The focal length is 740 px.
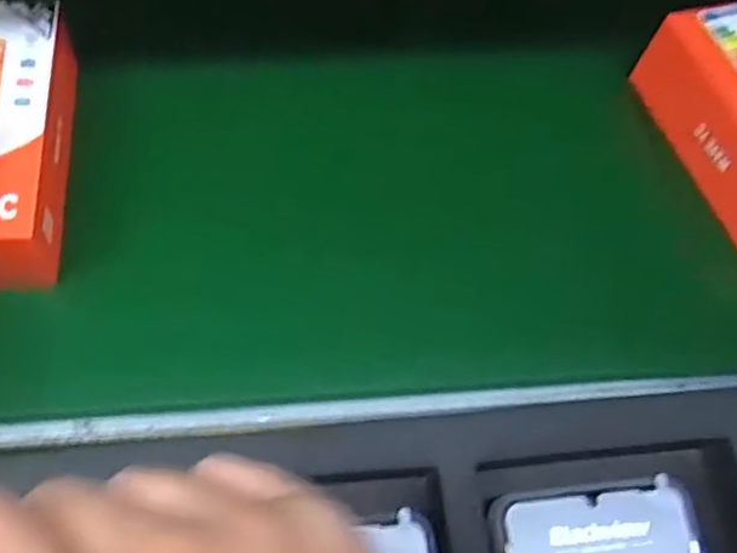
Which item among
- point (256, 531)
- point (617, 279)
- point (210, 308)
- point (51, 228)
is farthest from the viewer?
point (210, 308)

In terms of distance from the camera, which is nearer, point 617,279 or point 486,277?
point 617,279

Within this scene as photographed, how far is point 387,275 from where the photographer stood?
76.1 centimetres

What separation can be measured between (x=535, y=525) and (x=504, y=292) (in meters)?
0.432

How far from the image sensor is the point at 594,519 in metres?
0.288

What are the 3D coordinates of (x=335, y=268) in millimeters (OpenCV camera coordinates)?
(-39, -6, 780)

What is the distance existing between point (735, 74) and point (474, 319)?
0.956 ft

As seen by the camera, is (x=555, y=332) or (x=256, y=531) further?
(x=555, y=332)

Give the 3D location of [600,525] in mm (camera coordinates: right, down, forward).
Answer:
(87, 96, 287)

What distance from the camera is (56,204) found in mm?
448

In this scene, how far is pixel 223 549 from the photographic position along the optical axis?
138 mm

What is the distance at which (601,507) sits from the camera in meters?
0.291

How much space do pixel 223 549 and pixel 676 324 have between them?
53.1 cm

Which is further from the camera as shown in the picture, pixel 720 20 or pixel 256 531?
pixel 720 20

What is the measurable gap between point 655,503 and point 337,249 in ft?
1.711

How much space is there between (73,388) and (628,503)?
62.2cm

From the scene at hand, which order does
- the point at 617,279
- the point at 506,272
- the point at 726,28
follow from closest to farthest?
the point at 726,28 → the point at 617,279 → the point at 506,272

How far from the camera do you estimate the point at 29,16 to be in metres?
0.469

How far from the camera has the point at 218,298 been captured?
0.792 meters

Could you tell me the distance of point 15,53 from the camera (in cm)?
45.2

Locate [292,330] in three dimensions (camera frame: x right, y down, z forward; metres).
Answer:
(-0.084, 0.059, 0.776)

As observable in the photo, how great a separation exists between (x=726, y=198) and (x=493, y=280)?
0.228m

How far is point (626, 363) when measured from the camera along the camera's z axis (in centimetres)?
62.1
